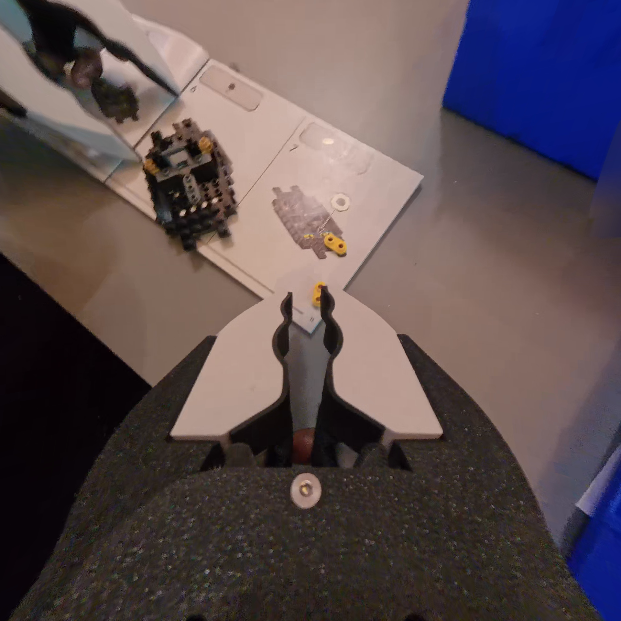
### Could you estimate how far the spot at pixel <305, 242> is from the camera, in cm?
17.4 cm

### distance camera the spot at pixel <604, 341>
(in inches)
5.9 in

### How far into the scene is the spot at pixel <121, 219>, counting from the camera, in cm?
19.0 cm

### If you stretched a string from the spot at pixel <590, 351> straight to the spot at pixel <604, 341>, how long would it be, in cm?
1.0 cm

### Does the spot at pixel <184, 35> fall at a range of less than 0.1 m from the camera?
no

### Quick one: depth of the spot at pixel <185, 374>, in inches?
3.1 in

